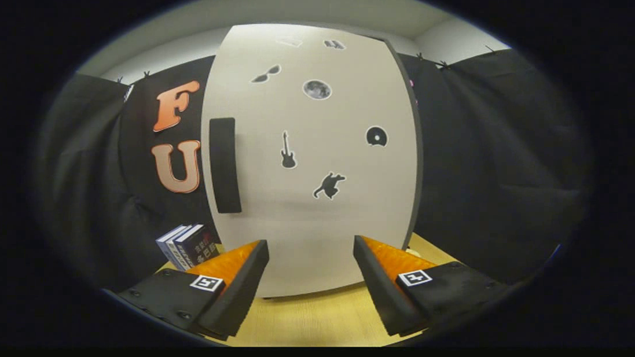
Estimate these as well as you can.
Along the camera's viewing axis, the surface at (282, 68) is 27.3 cm out.
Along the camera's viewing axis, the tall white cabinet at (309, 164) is 30.1 cm out.
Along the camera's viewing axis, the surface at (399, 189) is 35.6 cm out.
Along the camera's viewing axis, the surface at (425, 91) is 91.6 cm out.
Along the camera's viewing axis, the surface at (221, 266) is 10.2 cm out.
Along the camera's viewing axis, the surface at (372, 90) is 32.2 cm out.
